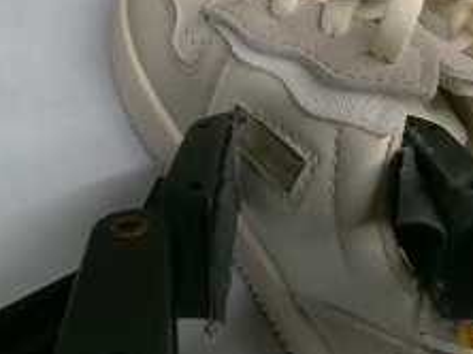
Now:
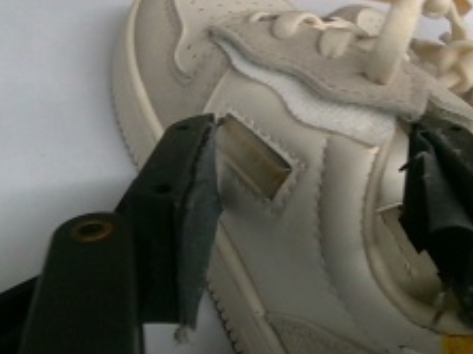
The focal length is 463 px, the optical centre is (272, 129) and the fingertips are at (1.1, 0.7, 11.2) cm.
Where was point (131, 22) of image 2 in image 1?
[123, 5]
